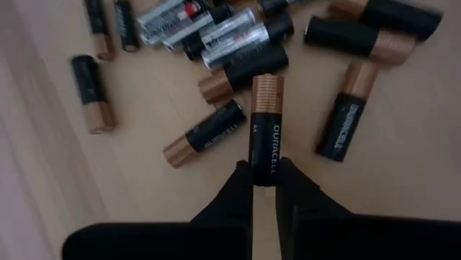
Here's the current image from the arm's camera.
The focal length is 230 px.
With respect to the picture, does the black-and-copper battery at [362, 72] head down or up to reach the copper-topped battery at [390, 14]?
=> up
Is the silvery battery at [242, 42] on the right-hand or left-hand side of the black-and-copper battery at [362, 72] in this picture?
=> left
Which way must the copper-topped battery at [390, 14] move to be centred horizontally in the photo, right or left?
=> left
